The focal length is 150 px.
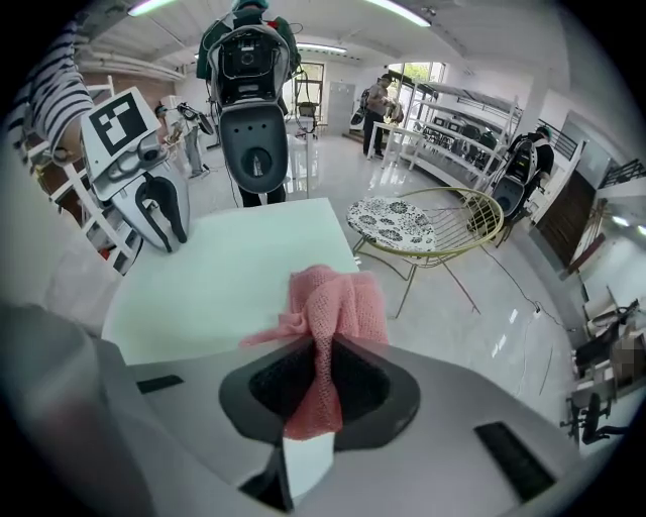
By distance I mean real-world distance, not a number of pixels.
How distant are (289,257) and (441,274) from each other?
133.3 cm

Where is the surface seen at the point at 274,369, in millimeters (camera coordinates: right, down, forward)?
(-24, 52, 61)

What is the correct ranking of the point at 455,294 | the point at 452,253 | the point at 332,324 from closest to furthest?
the point at 332,324, the point at 452,253, the point at 455,294

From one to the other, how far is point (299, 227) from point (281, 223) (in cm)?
2.7

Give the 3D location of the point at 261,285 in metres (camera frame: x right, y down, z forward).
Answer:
(-0.063, 0.026, 0.147)

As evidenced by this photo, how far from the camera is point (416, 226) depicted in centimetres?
62.8

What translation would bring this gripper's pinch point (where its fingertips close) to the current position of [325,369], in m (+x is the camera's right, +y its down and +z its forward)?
(0.008, 0.027, -0.009)

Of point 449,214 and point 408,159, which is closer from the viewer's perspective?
point 449,214

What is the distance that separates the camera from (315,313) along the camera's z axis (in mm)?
110

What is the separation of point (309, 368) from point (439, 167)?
3.882m

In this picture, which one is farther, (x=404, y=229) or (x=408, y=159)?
(x=408, y=159)

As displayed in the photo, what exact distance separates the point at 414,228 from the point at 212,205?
6.315 ft

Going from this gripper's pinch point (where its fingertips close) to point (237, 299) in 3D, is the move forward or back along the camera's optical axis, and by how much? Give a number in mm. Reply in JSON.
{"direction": "forward", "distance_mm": 31}

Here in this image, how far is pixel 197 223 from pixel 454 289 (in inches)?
58.06

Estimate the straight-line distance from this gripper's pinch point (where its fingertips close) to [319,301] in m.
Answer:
0.022

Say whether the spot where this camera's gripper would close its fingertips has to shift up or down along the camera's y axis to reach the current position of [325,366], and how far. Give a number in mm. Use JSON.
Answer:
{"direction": "down", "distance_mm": 24}

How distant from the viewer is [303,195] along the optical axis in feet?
5.373

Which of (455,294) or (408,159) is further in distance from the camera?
(408,159)

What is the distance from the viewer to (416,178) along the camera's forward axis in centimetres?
235.0

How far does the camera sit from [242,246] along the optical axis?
17.4 centimetres

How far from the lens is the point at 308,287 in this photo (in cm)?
12.7

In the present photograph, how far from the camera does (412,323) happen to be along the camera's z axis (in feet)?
2.679

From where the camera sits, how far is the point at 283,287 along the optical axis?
146mm

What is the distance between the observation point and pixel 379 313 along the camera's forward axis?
0.121 m

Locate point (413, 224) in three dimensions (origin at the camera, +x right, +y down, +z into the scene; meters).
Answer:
(0.411, -0.159, 0.636)

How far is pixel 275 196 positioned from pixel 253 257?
40.38 inches

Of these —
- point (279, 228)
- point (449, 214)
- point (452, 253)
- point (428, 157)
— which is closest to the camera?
point (279, 228)
